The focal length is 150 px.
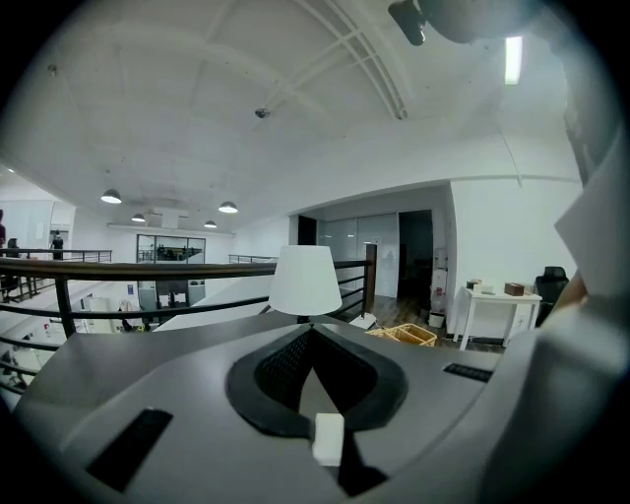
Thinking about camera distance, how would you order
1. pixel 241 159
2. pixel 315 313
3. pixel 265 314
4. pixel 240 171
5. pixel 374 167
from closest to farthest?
1. pixel 315 313
2. pixel 265 314
3. pixel 374 167
4. pixel 241 159
5. pixel 240 171

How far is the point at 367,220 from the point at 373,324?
3245mm

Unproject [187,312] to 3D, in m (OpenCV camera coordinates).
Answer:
(-0.659, 0.312, 0.608)

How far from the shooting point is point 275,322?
70.8 centimetres

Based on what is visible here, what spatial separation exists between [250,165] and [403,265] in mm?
5172

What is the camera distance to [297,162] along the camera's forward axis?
11.341 ft

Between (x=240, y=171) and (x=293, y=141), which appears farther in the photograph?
(x=240, y=171)

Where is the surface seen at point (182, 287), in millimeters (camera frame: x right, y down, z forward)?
(-6800, 1825, 6140)

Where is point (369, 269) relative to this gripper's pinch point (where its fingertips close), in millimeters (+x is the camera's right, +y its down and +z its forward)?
(879, 207, 2155)

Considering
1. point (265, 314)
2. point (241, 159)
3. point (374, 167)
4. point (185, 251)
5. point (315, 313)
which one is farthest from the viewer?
point (185, 251)

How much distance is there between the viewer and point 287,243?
4.25 meters

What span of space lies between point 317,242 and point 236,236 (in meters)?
4.01

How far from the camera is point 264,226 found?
16.555 ft

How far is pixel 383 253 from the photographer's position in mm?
4127

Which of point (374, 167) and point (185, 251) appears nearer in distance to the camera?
point (374, 167)

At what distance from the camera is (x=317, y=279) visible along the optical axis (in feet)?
1.25

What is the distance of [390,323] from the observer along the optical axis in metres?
2.39

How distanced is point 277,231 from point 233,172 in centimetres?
230.1

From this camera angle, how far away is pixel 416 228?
3.60 m

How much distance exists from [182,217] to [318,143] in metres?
5.75

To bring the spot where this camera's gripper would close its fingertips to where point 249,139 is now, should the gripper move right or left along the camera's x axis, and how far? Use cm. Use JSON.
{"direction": "left", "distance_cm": 147.7}

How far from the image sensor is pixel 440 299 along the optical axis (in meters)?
2.27

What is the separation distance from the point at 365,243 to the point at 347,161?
2.59 meters

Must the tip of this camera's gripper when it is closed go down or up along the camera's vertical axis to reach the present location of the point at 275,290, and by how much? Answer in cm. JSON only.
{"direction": "down", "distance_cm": 4.9}

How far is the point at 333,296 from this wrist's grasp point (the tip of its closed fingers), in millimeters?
295

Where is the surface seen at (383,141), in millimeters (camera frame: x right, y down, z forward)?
(1221, -1960, 2102)

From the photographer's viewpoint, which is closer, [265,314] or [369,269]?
[265,314]
